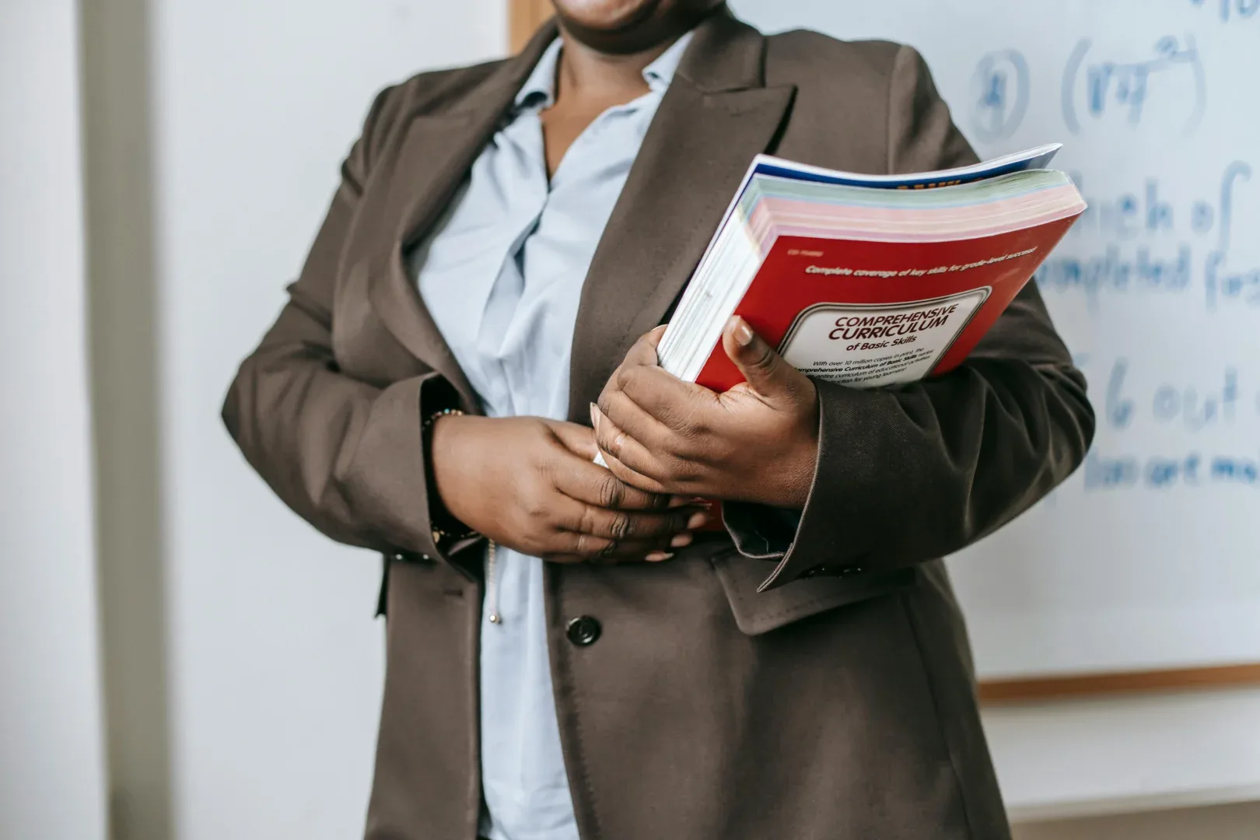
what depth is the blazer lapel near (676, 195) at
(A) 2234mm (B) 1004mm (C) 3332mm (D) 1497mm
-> (B)
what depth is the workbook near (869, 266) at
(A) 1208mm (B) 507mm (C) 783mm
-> (C)
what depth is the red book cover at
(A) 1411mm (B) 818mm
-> (B)
